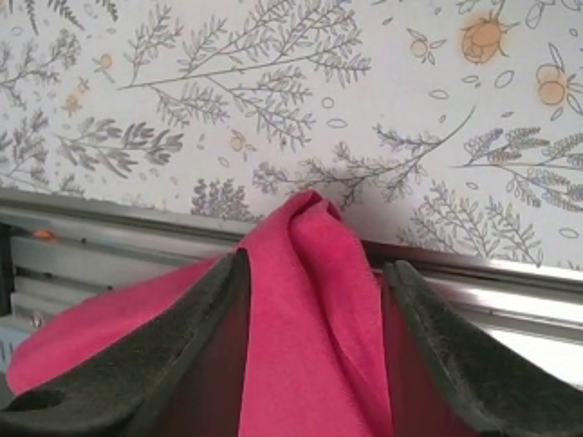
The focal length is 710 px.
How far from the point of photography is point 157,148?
42.4 centimetres

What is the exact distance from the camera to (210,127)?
39.9 cm

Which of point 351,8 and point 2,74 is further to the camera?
point 2,74

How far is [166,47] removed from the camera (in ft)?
1.325

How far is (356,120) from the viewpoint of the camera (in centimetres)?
34.9

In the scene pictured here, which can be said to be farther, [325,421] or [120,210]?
[120,210]

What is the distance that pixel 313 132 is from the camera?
1.192 feet

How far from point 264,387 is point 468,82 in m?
0.174

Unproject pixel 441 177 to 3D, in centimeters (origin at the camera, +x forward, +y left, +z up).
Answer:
(33.1, -7.1, 1.9)

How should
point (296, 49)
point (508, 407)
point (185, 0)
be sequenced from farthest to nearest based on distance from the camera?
point (185, 0), point (296, 49), point (508, 407)

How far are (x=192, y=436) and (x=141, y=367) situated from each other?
11 millimetres

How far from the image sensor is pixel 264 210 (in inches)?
15.39

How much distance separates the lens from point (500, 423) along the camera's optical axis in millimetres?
67

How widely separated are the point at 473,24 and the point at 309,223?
0.116m

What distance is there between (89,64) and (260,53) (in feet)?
0.426

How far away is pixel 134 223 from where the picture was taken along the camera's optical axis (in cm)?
45.1

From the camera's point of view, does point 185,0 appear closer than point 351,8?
No

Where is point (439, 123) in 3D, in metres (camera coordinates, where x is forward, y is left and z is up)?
(0.325, -0.069, 0.044)

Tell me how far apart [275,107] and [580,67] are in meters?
0.155

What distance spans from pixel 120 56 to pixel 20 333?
0.235 metres

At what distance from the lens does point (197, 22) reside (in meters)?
0.388

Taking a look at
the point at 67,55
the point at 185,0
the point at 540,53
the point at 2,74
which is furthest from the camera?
the point at 2,74

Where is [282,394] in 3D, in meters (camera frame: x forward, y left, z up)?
(0.342, 0.004, -0.083)
